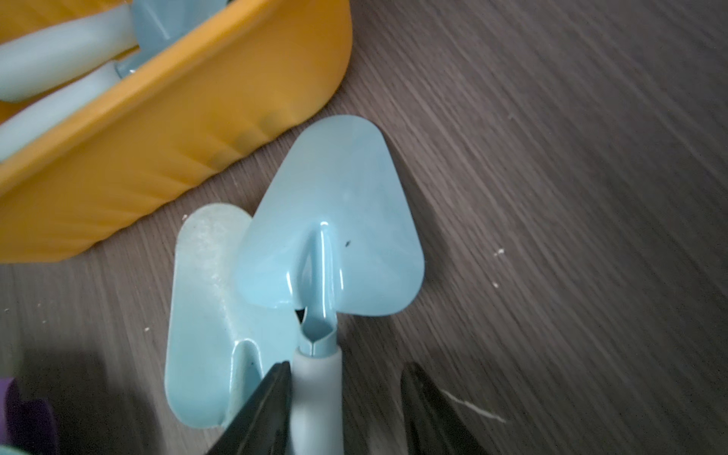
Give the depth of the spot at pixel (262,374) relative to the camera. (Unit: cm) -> Around 10.9 centimetres.
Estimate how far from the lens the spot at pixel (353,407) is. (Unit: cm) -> Roughly 10.3 centimetres from the viewpoint.
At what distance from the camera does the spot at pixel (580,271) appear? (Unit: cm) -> Roughly 9.4 centimetres.
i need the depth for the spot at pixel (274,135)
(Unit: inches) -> Depth: 4.7 inches.
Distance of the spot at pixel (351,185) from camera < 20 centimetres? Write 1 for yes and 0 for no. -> 1
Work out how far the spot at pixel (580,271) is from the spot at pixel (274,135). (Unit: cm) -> I get 13.5 centimetres.
